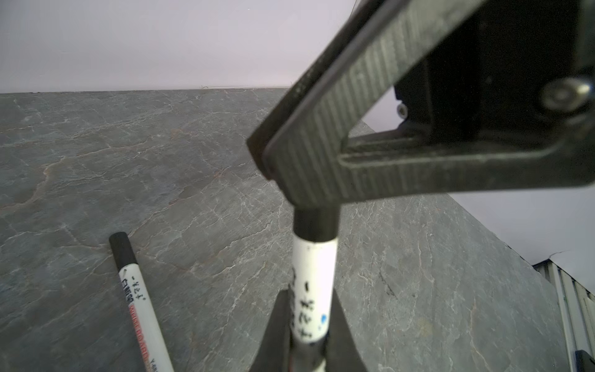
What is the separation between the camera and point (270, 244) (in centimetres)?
25.4

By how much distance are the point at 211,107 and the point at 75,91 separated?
0.18m

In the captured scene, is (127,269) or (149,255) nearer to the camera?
(127,269)

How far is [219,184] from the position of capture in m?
0.28

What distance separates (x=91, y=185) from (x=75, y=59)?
7.79 inches

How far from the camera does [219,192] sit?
27.5 cm

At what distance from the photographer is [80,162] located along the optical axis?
234 mm

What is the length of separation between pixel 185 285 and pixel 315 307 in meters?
0.18

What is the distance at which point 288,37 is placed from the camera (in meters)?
0.50

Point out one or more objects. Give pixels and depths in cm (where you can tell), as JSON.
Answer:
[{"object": "capped pen", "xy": [138, 306], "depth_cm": 16.5}, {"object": "black pen cap", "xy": [317, 222]}]

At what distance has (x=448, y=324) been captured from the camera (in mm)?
273

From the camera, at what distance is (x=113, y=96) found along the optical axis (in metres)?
0.32

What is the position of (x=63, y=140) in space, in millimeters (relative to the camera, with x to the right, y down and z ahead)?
(-278, -46, 244)

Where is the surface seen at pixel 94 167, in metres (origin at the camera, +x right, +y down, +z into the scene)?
(-0.235, -0.016, 0.236)

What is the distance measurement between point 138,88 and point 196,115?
105 mm

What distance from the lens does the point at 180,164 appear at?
282mm

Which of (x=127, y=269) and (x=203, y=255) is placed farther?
(x=203, y=255)

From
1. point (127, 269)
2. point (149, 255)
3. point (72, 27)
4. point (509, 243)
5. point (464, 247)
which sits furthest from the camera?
point (509, 243)
